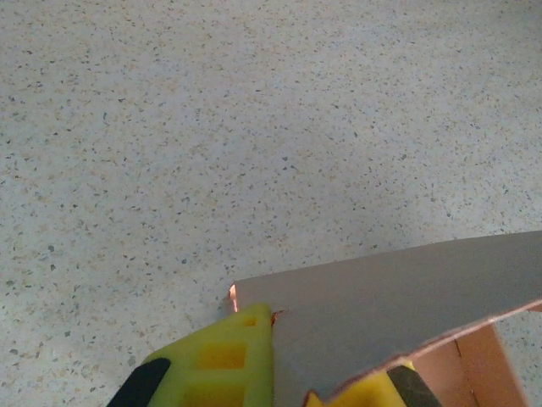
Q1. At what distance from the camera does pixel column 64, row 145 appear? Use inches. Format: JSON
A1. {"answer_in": 9.0}

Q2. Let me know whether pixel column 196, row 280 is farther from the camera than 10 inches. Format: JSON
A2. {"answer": false}

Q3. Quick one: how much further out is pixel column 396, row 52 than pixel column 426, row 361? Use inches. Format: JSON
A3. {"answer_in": 5.6}

